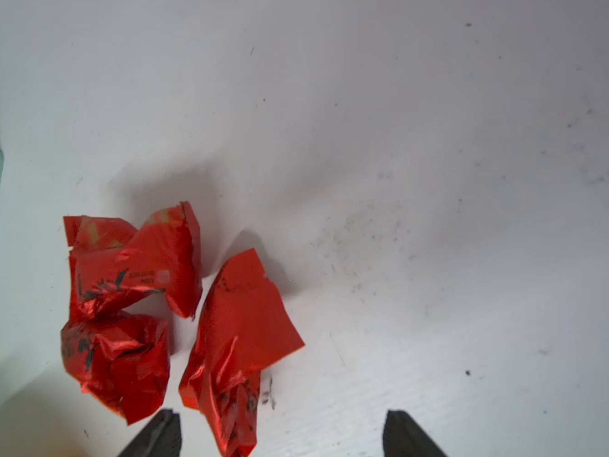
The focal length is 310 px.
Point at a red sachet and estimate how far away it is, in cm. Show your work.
Position in the image: (128, 264)
Opposite edges: (73, 274), (200, 258)
Size in pixels = √((200 − 73)² + (274 − 258)²) = 128 px
Physical size ≈ 6.2 cm
Depth = focal length × physical size ÷ size in pixels = 310 × 6.2 ÷ 128 = 15.0 cm
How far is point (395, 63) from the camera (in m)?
0.14
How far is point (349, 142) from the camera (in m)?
0.14
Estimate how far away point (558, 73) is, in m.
0.12
